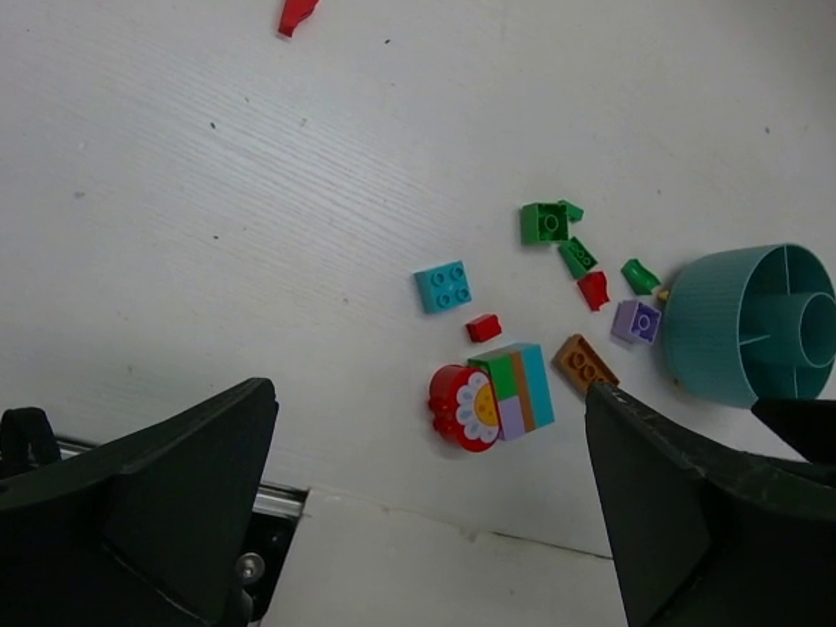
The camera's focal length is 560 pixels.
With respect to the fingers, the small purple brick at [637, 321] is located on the right.
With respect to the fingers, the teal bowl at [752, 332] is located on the right.
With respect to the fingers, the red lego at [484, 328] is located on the right.
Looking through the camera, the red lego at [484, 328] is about 434 millimeters away.
